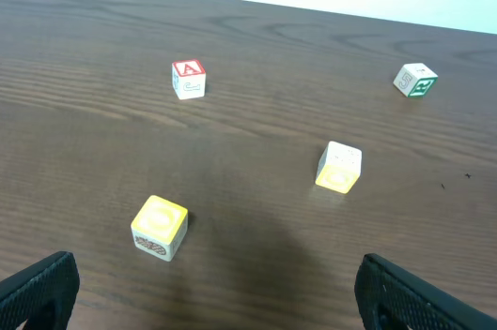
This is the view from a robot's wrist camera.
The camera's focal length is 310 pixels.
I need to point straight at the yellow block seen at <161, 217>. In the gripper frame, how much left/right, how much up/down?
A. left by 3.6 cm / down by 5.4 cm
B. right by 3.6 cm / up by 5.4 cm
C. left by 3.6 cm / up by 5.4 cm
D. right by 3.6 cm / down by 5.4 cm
A

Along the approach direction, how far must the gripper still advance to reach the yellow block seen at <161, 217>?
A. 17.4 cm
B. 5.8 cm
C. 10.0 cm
C

